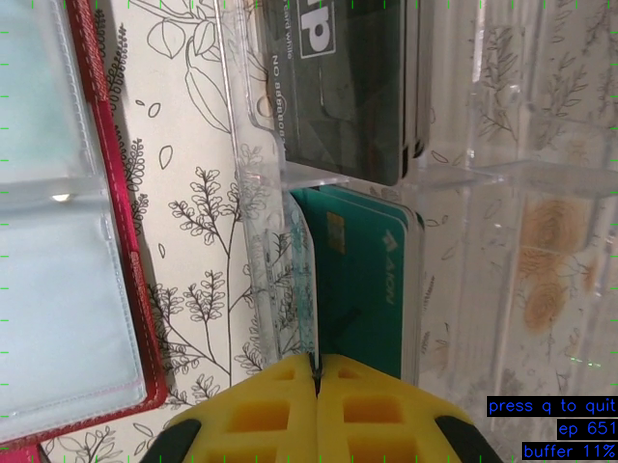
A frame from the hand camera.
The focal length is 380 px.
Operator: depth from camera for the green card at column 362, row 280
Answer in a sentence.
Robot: The green card at column 362, row 280 is at a depth of 9.7cm.
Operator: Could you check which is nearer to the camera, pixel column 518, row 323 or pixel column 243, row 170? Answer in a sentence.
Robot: Comparing pixel column 518, row 323 and pixel column 243, row 170, the smaller distance from the camera belongs to pixel column 243, row 170.
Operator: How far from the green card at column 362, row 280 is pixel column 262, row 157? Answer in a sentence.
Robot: The segment joining pixel column 262, row 157 and the green card at column 362, row 280 has a length of 5.2cm.
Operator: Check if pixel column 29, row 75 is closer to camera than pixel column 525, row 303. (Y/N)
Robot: Y.
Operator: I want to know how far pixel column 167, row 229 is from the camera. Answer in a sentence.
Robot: The photo places pixel column 167, row 229 at a depth of 11.7cm.
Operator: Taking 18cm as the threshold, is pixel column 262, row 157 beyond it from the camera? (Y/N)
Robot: N.
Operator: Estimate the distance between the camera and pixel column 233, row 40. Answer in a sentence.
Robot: Seen from the camera, pixel column 233, row 40 lies at a depth of 10.7cm.
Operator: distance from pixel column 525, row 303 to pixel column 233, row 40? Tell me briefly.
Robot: Straight-line distance, pixel column 525, row 303 to pixel column 233, row 40: 18.4cm.
